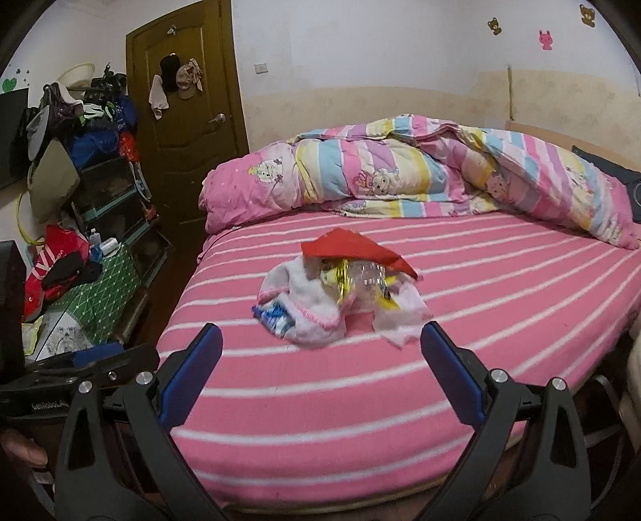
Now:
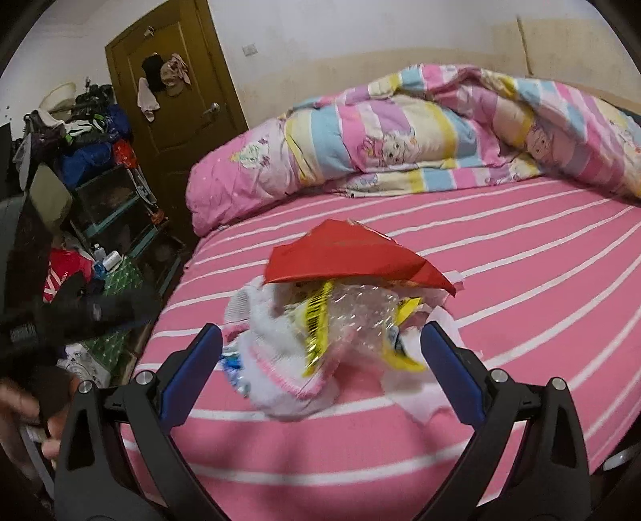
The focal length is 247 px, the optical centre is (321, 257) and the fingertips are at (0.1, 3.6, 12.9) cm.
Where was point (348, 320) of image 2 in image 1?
[359, 279]
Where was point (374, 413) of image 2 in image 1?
[370, 341]
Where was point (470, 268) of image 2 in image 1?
[429, 268]
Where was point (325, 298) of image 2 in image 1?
[345, 267]
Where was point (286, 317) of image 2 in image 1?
[317, 279]
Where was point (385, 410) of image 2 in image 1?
[376, 340]
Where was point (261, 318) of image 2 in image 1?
[299, 281]
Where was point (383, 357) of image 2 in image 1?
[377, 301]
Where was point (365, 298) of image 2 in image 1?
[367, 268]
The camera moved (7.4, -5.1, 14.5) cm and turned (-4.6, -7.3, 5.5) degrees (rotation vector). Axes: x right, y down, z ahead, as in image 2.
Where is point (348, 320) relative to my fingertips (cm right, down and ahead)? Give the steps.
Match in image 1: (359, 279)
Lens distortion: small
Corrected for the turn = (359, 279) rotated by (4.6, 7.3, -5.5) degrees = (393, 254)
Parallax in y = 254 - 320 = -66 px
Pixels from centre = 254 - 257 = -3 px
Depth = (focal length * move down - pixels from centre * move ahead) / parallax = (247 * (-5.1) - (-3) * 14.5) / (-66) = (-1259.7 - (-43.5)) / (-66) = -1216.2 / (-66) = 18.4 cm
Right of the camera = (x - centre x) * depth / focal length = (348 - 321) * 18.4 / 247 = 2.0 cm
Down from the camera = (y - centre y) * depth / focal length = (320 - 257) * 18.4 / 247 = 4.7 cm
Offset = (right, down, depth) - fingertips = (2.0, 4.7, 18.4) - (0.1, 3.6, 12.9) = (1.9, 1.1, 5.5) cm
Would closing now pinch that exact spot? no
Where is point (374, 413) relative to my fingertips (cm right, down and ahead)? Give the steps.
Match in image 1: (370, 341)
Lens distortion: too large to triangulate
Depth by eye ~ 18.0 cm
Right of the camera ~ 4.6 cm
Down from the camera ~ 13.6 cm
Offset = (right, down, depth) - fingertips = (4.6, 13.6, 18.0) - (0.1, 3.6, 12.9) = (4.5, 10.0, 5.1) cm
Would closing now pinch that exact spot? no
